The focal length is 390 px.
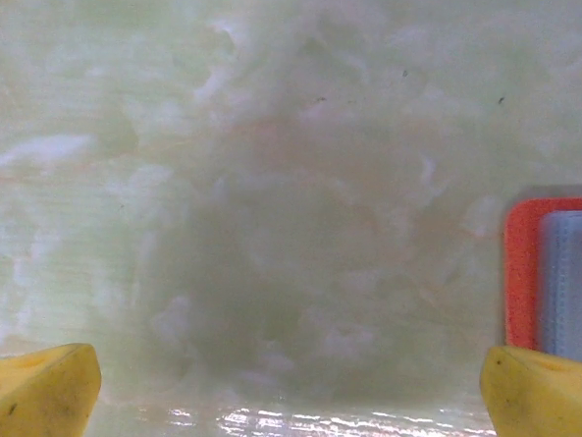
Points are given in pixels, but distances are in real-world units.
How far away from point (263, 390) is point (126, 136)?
0.273 feet

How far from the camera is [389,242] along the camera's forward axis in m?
0.111

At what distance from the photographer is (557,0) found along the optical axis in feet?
0.361

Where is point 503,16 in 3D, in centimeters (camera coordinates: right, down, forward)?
(6.1, -5.8, 11.0)

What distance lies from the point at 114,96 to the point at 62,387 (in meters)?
0.077

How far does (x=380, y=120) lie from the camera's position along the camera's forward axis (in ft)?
0.362

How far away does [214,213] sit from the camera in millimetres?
110

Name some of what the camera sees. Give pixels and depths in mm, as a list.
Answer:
- grey pocket [559,275]: 106 mm

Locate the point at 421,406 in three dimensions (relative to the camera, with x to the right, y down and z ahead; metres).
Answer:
(0.038, 0.055, 0.112)

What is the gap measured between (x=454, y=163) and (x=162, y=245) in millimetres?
87

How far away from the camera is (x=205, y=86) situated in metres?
0.110

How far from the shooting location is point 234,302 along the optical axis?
111 mm

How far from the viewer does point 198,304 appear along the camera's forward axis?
0.111m

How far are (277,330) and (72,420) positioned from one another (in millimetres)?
54

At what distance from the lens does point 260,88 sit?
0.110m
